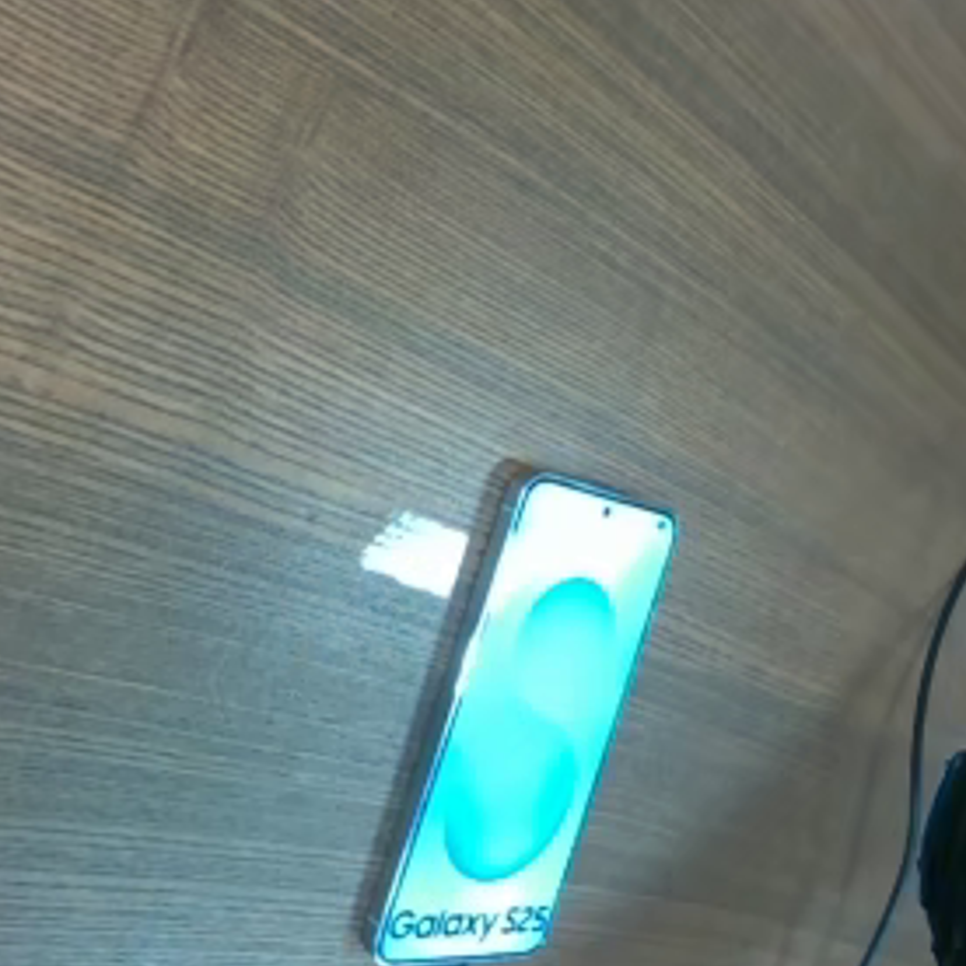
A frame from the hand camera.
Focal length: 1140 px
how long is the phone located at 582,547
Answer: 5.7 in
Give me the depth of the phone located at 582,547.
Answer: 13.0 in
